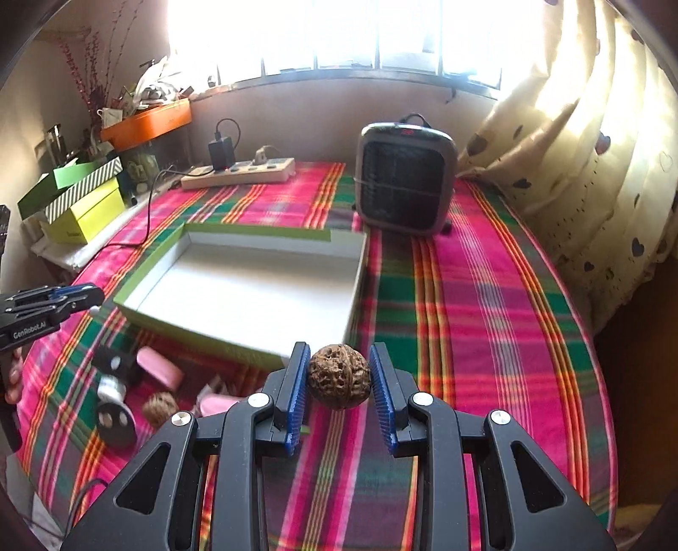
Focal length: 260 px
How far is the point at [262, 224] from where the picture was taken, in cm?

34.7 cm

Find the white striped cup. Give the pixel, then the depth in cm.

There isn't a white striped cup in this view.

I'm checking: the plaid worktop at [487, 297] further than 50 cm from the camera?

no

